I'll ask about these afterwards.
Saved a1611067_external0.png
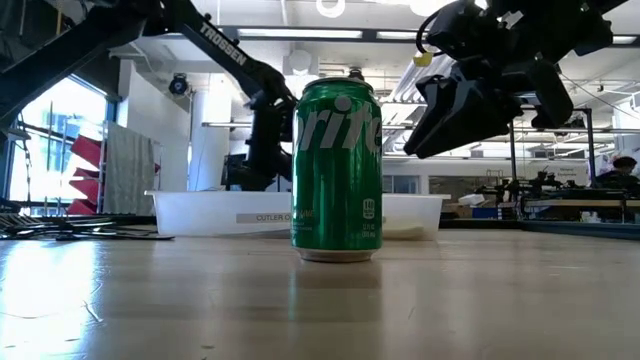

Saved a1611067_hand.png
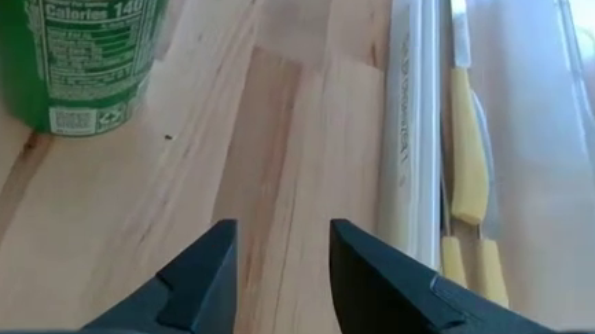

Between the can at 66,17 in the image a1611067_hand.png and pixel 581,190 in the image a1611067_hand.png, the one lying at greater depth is pixel 581,190 in the image a1611067_hand.png.
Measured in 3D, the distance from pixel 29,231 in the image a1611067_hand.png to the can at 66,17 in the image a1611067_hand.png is 9.3 centimeters.
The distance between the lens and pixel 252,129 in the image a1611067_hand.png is 23.0 centimeters.
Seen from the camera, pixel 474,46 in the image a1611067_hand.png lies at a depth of 33.8 centimeters.
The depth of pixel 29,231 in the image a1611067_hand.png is 16.5 centimeters.
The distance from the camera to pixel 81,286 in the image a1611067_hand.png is 16.6 centimeters.
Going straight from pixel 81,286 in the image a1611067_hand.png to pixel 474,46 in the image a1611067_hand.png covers 30.4 centimeters.
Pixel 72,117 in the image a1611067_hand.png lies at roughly 16.5 centimeters from the camera.
